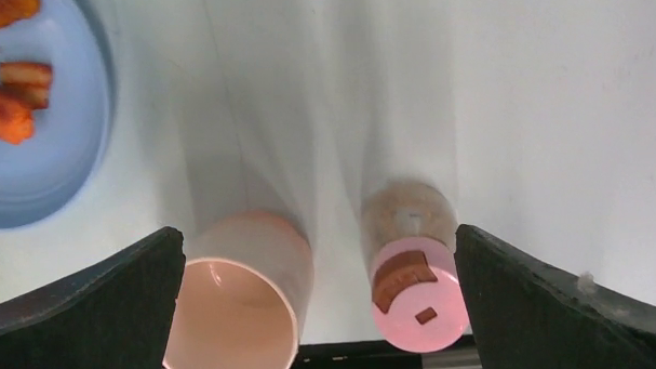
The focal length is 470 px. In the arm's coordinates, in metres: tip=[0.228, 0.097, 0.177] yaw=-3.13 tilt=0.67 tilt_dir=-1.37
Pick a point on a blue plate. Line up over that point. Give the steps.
Blue plate: at (12, 185)
Where the gripper would land: (357, 151)
Error right in the image ≈ -0.252 m
Error up in the image ≈ -0.028 m
Image right, in the arm's axes = (cos(yaw), sin(yaw)) = (cos(-3.13), sin(-3.13)) = (-1.000, -0.012)
Image up, in the arm's axes = (-sin(yaw), cos(yaw)) = (0.012, -1.000)
Move = error right · image right + error up · image up = -0.252 · (-1.000, -0.012) + (-0.028) · (0.012, -1.000) = (0.252, 0.031) m
Target = tip + move = (0.228, 0.097) + (0.252, 0.031) = (0.480, 0.128) m
Distance to move = √(0.252² + 0.031²) = 0.254 m
Lined up to begin with (within 0.02 m)? 0.254 ≥ 0.02, so no
